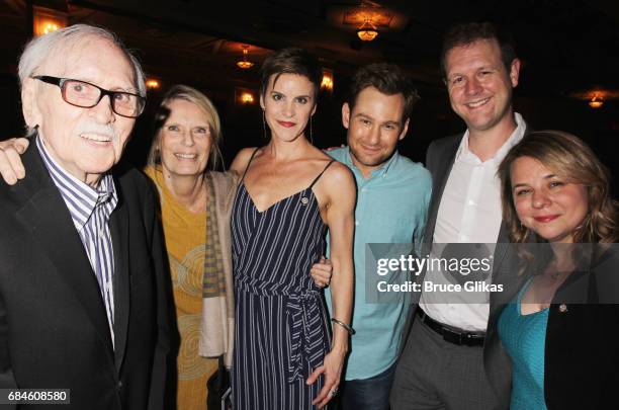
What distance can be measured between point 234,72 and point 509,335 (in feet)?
45.5

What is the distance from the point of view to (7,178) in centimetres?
113

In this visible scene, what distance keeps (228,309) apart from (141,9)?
7.23 metres

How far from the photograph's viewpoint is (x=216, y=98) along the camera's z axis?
1455cm

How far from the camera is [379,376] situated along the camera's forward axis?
86.8 inches

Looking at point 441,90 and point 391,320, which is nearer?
point 391,320

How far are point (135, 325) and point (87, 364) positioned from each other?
25cm

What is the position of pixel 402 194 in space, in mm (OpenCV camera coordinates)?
(485, -53, 2176)

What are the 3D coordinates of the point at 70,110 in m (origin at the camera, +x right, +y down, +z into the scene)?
(-0.69, -0.27, 1.19)

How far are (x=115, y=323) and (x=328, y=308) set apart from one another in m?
1.10

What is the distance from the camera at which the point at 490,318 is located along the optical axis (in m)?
1.86

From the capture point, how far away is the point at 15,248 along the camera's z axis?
43.1 inches

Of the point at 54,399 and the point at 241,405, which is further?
the point at 241,405

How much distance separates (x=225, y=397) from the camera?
204 cm

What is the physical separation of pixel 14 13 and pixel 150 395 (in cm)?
1069

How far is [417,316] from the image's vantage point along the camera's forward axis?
90.2 inches

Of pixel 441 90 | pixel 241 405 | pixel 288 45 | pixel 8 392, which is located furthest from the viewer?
pixel 441 90

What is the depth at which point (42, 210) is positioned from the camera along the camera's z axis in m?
1.15

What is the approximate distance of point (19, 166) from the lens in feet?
3.78

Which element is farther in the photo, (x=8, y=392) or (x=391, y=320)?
(x=391, y=320)

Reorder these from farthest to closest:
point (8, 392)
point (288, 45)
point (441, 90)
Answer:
point (441, 90)
point (288, 45)
point (8, 392)

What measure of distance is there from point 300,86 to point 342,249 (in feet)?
2.60

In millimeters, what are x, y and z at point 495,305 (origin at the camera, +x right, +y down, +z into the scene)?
(829, 447, 1854)
